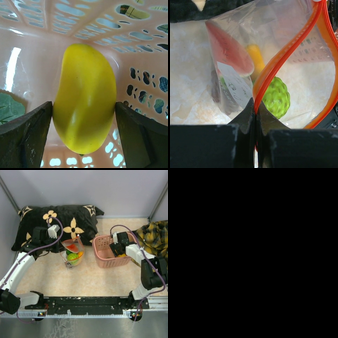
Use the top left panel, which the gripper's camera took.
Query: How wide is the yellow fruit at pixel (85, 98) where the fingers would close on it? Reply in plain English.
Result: roughly 58 millimeters
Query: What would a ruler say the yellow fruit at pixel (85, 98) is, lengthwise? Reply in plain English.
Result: Estimated 101 millimeters.
